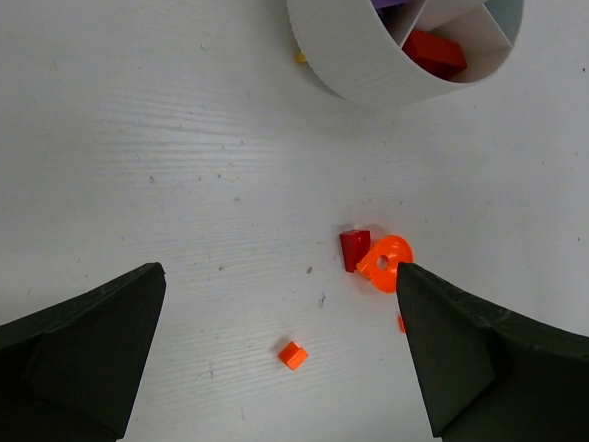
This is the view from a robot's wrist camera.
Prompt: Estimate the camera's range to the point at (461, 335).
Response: approximately 3.6 in

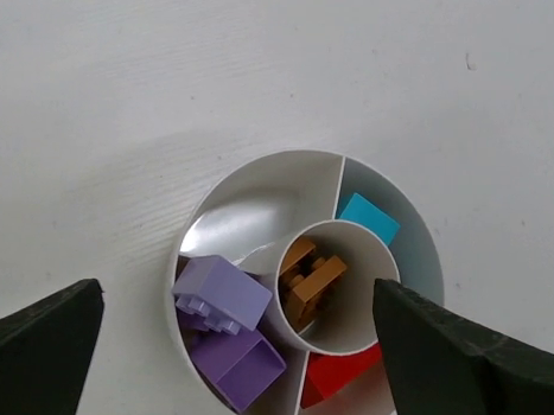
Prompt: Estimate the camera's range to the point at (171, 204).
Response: approximately 12.4 in

